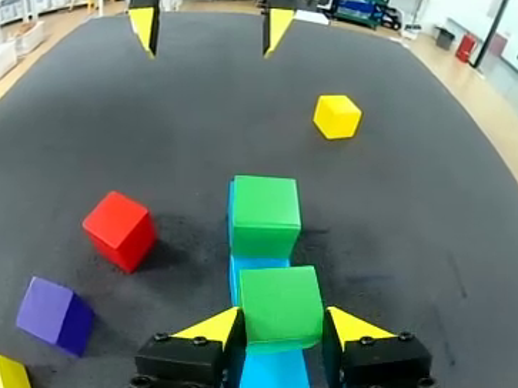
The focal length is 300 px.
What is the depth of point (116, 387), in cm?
11.4
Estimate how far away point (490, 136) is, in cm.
218.5
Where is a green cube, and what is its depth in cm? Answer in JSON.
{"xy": [280, 298], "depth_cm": 10.0}
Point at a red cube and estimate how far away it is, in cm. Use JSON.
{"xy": [119, 227], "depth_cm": 14.3}
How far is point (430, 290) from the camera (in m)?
0.191
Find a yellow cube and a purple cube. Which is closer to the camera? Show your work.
Yellow cube: pixel (337, 116), depth ≈ 25.7 cm
Purple cube: pixel (54, 315), depth ≈ 10.2 cm
Comparison: 10.2 < 25.7
Closer: purple cube
